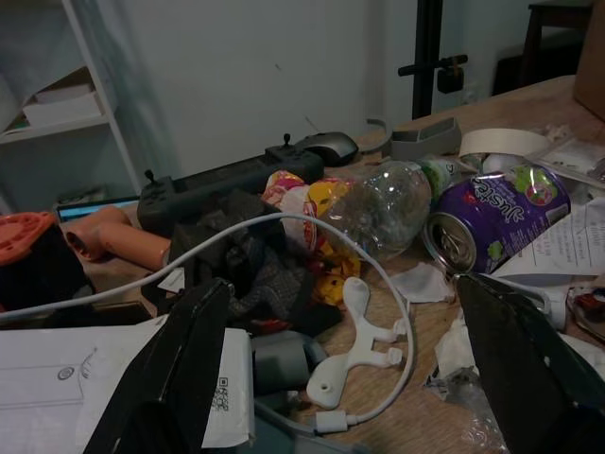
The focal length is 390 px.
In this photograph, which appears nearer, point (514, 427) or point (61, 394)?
point (514, 427)

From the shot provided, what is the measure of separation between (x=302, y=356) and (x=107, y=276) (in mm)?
209

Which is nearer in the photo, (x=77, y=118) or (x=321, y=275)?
(x=321, y=275)

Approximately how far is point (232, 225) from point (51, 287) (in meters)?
0.138

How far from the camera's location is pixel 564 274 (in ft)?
0.781

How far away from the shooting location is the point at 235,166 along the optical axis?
430 millimetres

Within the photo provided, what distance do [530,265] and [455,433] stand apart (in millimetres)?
118

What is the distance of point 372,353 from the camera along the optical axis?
0.766 ft

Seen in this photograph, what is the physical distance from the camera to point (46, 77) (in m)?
1.052

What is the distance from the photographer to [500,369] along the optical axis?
0.084 metres

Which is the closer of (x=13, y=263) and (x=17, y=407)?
(x=17, y=407)

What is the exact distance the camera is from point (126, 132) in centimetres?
118.5

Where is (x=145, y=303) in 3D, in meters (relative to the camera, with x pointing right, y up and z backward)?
(-0.129, -0.061, -0.294)

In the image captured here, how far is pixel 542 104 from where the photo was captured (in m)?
0.534

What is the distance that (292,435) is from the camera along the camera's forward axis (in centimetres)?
19.5

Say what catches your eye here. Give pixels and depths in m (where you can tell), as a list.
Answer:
- clear bottle (393, 203)
- purple can (497, 215): 0.266 m

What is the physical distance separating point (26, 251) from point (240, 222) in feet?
0.473

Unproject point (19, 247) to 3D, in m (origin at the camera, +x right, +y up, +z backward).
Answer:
(-0.187, -0.015, -0.240)
